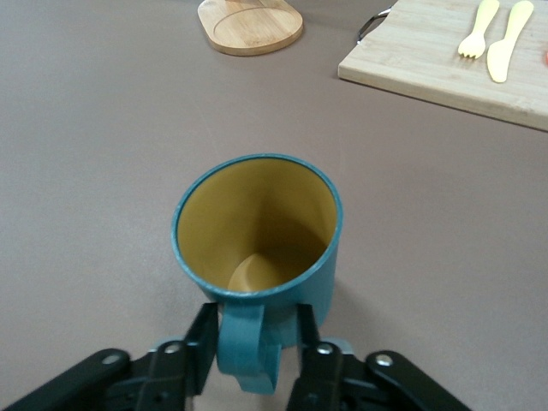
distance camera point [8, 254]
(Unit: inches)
11.1 in
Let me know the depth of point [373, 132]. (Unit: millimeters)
328 mm
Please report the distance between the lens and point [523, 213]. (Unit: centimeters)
25.5 cm
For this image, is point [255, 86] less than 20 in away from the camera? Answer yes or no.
yes
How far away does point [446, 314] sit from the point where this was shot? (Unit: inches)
8.5 in
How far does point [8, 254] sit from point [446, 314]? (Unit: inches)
13.7 in
